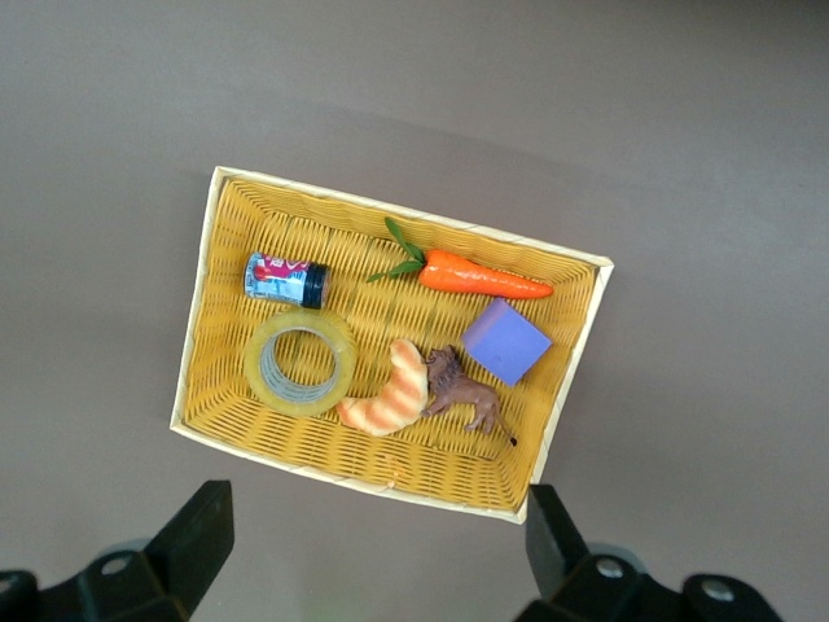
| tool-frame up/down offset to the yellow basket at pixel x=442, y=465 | down 155 millimetres |
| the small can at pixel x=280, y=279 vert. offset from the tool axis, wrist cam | up 54 millimetres |
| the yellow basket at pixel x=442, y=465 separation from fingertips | 411 millimetres |
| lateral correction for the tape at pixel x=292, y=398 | left |
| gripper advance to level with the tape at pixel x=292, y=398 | 356 millimetres |
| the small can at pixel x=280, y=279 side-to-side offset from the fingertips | left 123 millimetres |
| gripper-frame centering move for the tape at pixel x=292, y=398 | left 117 millimetres, down 71 millimetres |
